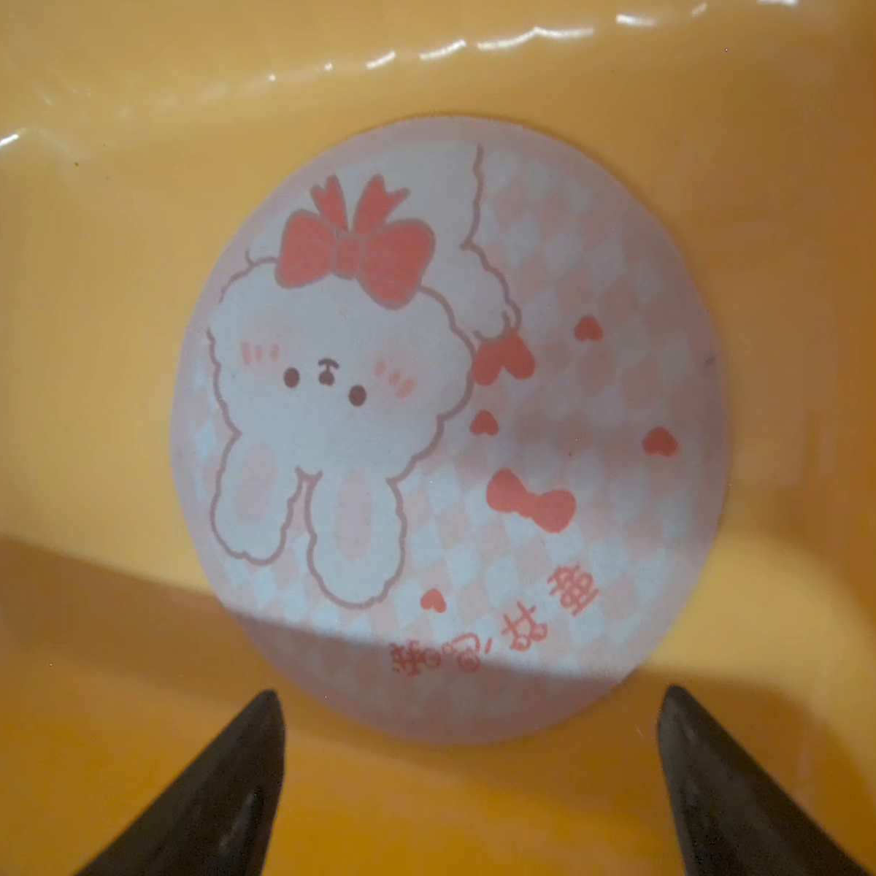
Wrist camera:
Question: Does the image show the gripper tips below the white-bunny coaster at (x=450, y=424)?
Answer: Yes.

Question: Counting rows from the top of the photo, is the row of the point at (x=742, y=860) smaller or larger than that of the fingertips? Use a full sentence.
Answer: The row number is larger for the point at (x=742, y=860).

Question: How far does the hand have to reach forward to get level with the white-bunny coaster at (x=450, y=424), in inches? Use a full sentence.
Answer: The fingertips would come level with the white-bunny coaster at (x=450, y=424) after a forward move of 2.7 inches.

